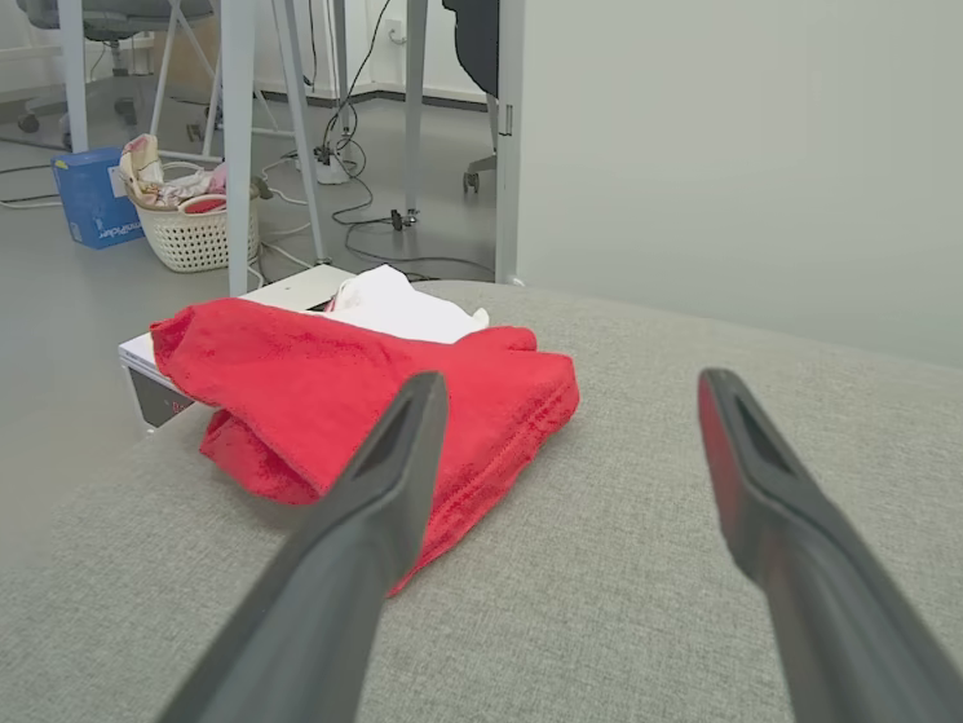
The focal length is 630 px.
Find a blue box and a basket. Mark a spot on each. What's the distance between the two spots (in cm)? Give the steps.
Blue box: pixel (101, 216), depth ≈ 142.3 cm
Basket: pixel (188, 236), depth ≈ 133.0 cm
Offset in the image plane ≈ 26.7 cm
Depth offset = 142.3 − 133.0 = 9.3 cm
Straight-line distance = √(offset in the image plane² + depth offset²) = √(26.7² + 9.3²) = 28.3 cm
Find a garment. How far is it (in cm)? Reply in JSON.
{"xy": [303, 374], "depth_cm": 29.1}
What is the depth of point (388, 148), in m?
2.357
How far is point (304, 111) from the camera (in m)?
1.298
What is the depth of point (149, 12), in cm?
205.4
